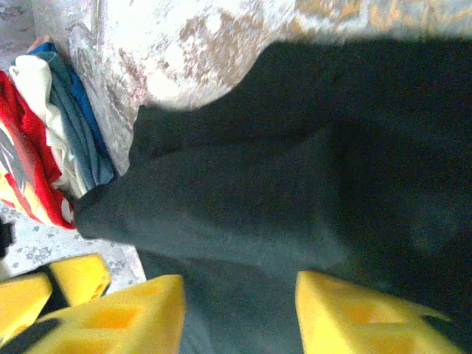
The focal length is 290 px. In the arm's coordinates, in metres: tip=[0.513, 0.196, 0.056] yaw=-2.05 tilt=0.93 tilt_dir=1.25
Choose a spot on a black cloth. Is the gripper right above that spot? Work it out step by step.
Black cloth: at (328, 166)
Going straight down, the gripper lands at: (270, 266)
Error right in the picture ≈ 0.012 m
Error up in the picture ≈ 0.044 m
Picture right, in the arm's axes = (cos(yaw), sin(yaw)) = (cos(-2.05), sin(-2.05)) = (-0.461, -0.887)
Picture up, in the arm's axes = (-sin(yaw), cos(yaw)) = (0.887, -0.461)
Move = error right × picture right + error up × picture up = 0.012 × (-0.461, -0.887) + 0.044 × (0.887, -0.461) = (0.033, -0.031) m
Goal = tip + move = (0.513, 0.196) + (0.033, -0.031) = (0.546, 0.165) m
Length of the move = √(0.033² + (-0.031)²) = 0.045 m
Lined up (within 0.02 m)? 0.045 ≥ 0.02, so no
